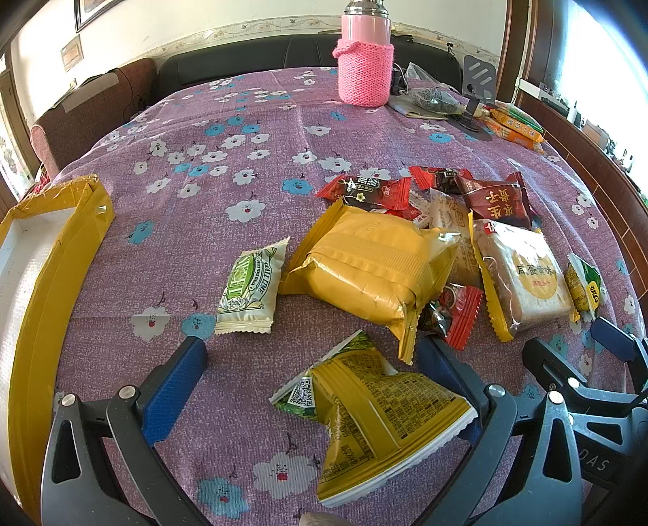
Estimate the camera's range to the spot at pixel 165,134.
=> 0.22 meters
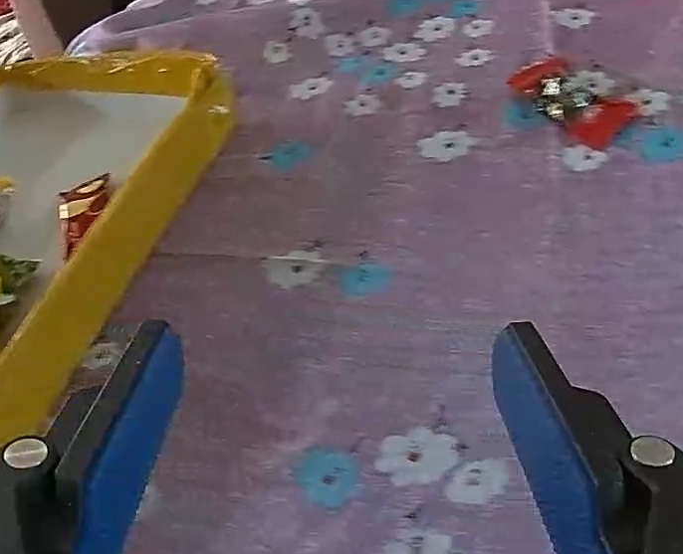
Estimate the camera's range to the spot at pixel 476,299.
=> 0.23 meters
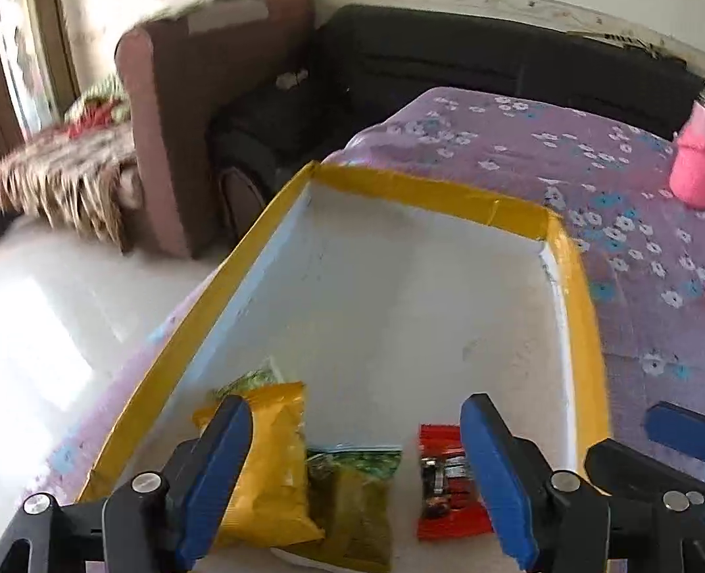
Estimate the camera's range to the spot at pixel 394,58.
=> 1.43 meters
